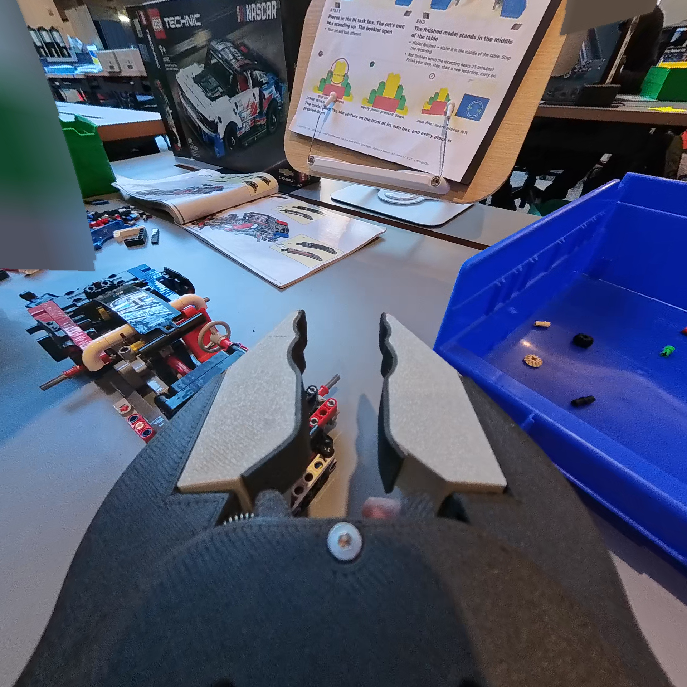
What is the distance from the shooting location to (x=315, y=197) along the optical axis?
53.6 centimetres

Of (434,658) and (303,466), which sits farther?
(303,466)

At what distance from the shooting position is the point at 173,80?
0.627m

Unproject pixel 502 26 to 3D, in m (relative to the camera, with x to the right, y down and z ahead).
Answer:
(0.175, -0.348, 0.317)

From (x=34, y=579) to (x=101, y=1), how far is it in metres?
8.301

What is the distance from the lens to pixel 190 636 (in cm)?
4.0

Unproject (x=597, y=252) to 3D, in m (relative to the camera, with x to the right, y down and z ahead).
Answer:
(0.280, -0.101, 0.319)

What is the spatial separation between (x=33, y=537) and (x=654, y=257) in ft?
1.731

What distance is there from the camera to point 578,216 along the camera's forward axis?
0.775 ft

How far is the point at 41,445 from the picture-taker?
0.190m

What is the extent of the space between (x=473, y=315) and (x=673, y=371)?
18.4 centimetres

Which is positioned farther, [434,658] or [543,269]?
[543,269]

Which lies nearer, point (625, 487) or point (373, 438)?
point (625, 487)

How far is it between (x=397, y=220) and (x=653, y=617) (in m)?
0.460

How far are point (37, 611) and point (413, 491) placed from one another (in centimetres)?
19.0

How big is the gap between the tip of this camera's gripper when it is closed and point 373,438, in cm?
9.0

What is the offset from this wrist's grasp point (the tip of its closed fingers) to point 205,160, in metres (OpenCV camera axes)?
(-0.340, -0.440, 0.560)

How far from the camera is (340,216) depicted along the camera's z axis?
1.517 feet

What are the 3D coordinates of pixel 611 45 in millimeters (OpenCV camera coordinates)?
(1017, -1130, 1093)

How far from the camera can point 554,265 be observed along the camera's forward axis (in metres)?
0.251

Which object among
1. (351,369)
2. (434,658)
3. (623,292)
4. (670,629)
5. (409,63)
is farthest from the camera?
(409,63)

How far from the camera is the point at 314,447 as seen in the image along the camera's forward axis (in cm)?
16.1

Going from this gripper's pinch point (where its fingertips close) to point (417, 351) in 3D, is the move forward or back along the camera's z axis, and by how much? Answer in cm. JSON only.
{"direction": "back", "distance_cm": 4.7}

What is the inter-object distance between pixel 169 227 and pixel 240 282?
0.215 meters

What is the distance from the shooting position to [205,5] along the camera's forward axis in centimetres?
48.5

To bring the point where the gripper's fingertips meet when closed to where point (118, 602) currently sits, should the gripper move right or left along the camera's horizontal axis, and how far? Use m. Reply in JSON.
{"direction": "left", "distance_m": 0.034}

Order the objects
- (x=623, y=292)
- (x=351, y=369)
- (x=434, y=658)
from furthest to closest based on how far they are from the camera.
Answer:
1. (x=623, y=292)
2. (x=351, y=369)
3. (x=434, y=658)
